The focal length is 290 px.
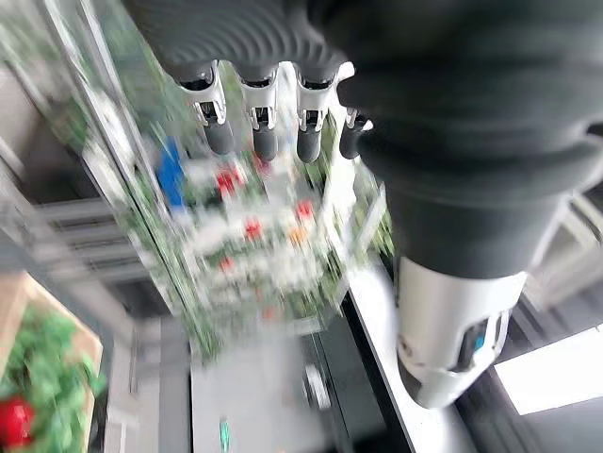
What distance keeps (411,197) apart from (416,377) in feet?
0.220

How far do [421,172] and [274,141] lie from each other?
157 millimetres

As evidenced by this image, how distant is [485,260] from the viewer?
6.8 cm

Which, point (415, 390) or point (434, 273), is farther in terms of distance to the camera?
point (415, 390)

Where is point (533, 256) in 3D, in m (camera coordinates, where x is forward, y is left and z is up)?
(0.071, -0.054, -0.003)

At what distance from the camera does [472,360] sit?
0.088 m

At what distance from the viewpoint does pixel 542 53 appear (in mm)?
43

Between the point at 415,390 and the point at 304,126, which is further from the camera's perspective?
the point at 304,126

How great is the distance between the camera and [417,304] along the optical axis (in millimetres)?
86

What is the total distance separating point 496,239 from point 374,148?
0.033 m

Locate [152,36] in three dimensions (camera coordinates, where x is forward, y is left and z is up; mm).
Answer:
(75, 39, 52)

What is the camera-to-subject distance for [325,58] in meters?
0.080

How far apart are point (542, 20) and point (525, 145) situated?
0.062 ft

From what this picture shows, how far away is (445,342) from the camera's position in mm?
87

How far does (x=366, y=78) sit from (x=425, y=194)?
0.087 ft

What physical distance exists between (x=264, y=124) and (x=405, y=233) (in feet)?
0.444

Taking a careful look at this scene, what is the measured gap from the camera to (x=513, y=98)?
0.152 ft

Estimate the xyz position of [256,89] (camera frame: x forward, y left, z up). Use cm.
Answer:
(15.3, 2.7, 8.0)

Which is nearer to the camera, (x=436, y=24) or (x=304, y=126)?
(x=436, y=24)

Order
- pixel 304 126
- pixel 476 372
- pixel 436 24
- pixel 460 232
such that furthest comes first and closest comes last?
pixel 304 126
pixel 476 372
pixel 460 232
pixel 436 24

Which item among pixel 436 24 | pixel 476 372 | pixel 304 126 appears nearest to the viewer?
pixel 436 24

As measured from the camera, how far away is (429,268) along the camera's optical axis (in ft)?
0.252

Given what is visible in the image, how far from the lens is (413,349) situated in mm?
97
